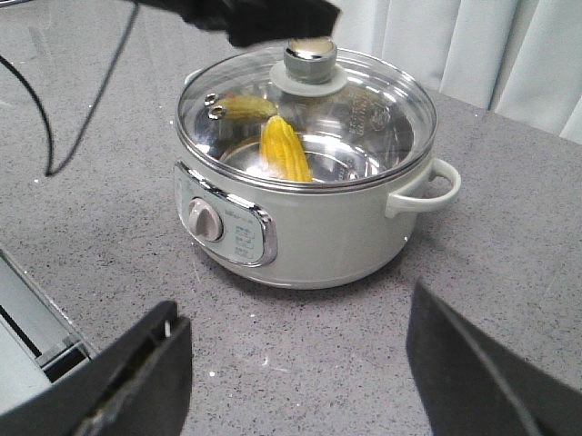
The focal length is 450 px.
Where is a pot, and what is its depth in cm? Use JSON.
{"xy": [302, 250], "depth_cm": 36.8}
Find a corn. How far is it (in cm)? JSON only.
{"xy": [282, 152], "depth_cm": 44.4}
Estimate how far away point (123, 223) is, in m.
0.495
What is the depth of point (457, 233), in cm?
50.0
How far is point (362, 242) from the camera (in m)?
0.377
